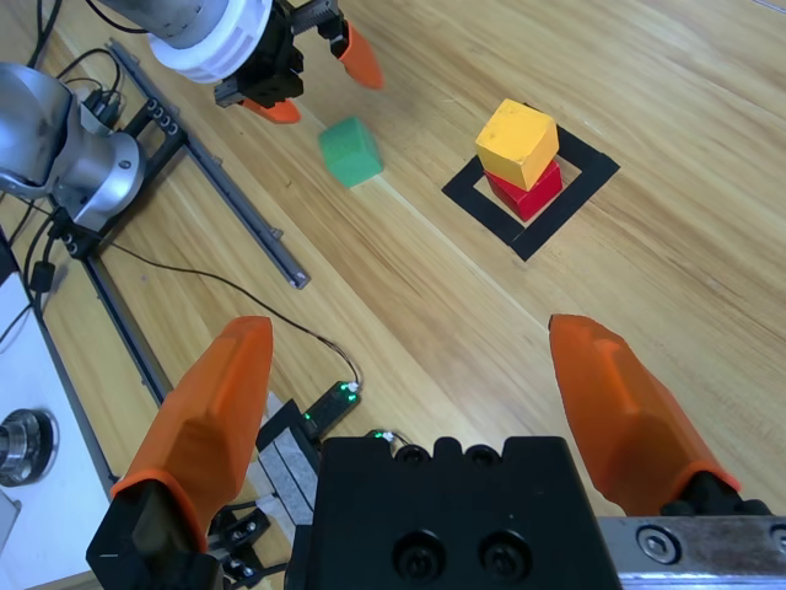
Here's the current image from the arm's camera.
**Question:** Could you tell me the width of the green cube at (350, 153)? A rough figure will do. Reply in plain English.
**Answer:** My estimate is 51 mm.

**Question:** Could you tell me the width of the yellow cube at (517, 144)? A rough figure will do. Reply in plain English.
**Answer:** My estimate is 54 mm.

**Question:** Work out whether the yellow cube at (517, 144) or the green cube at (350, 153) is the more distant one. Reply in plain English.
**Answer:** My answer is the green cube.

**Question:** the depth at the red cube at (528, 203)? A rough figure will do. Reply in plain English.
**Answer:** It's 370 mm away.

